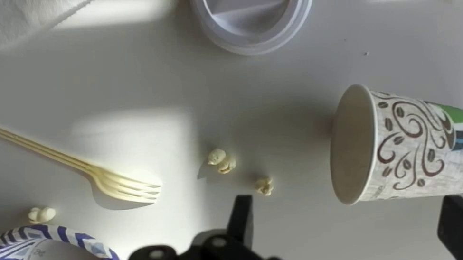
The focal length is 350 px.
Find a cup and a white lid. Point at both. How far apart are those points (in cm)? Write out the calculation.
Cup: at (417, 147), depth: about 20.3 cm
White lid: at (250, 26), depth: about 25.3 cm
Difference in the image plane: about 13.6 cm
Depth difference = 25.3 - 20.3 = 5.0 cm
Total distance = sqrt(difference in the image plane^2 + depth difference^2) = sqrt(13.6^2 + 5.0^2) = 14.5 cm
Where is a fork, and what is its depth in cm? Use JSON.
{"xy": [126, 189], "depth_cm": 31.1}
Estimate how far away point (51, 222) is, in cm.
33.5
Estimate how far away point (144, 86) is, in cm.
28.6
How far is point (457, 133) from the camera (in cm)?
21.5
